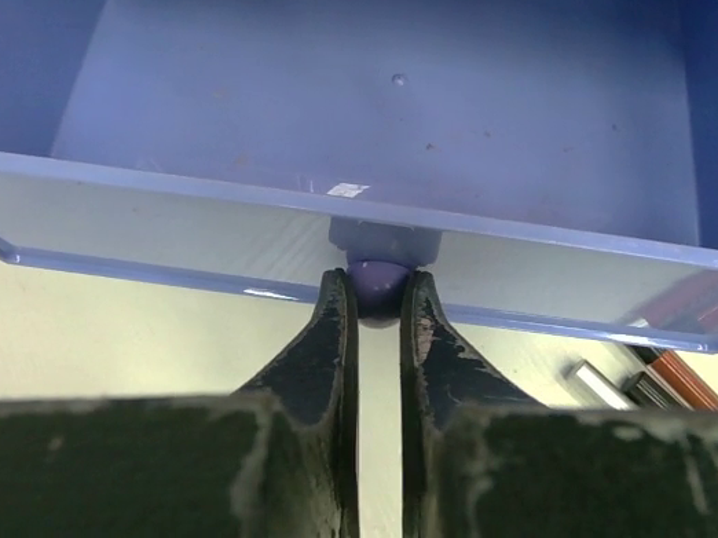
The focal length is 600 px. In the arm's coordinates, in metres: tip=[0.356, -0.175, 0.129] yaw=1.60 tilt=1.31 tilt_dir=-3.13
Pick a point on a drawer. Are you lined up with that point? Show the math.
Drawer: pixel (191, 97)
Spot straight below the gripper: (385, 284)
Gap right in the picture ~ -0.066 m
Gap up in the picture ~ 0.076 m
Picture right, in the arm's axes = (cos(yaw), sin(yaw)) = (cos(1.60), sin(1.60)) = (-0.029, 1.000)
Picture up, in the arm's axes = (-sin(yaw), cos(yaw)) = (-1.000, -0.029)
Move = gap right * picture right + gap up * picture up = -0.066 * (-0.029, 1.000) + 0.076 * (-1.000, -0.029) = (-0.074, -0.068) m
New position = tip + move = (0.356, -0.175) + (-0.074, -0.068) = (0.282, -0.243) m
Length of the move = sqrt((-0.074)**2 + (-0.068)**2) = 0.100 m
Lined up (within 0.02 m)? 0.100 >= 0.02, so no
